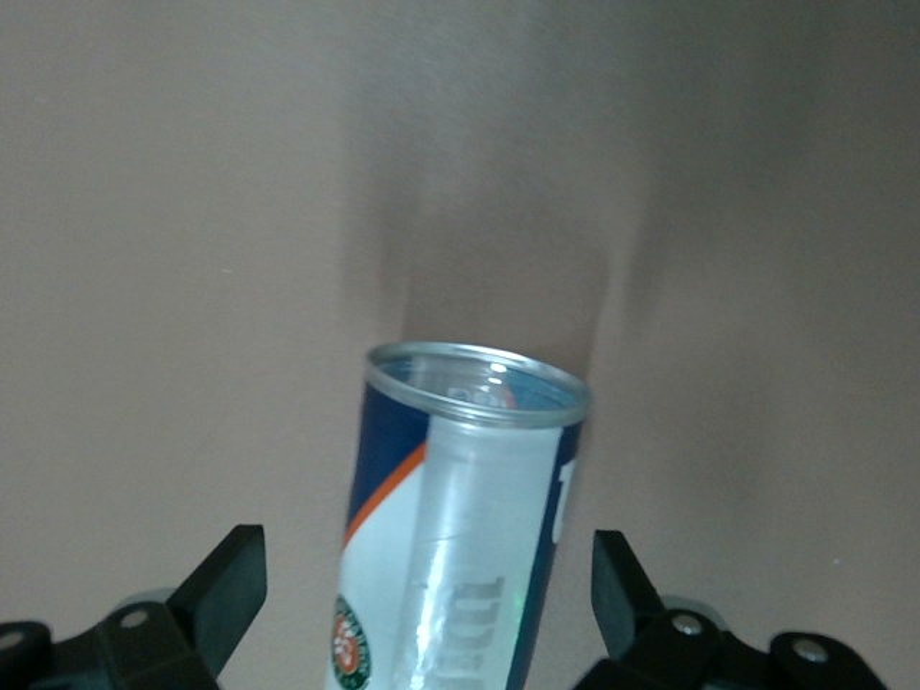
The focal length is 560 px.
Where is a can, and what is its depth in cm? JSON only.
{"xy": [467, 442], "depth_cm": 15.0}
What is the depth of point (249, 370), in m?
0.230
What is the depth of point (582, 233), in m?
0.205
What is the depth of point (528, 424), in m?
0.152
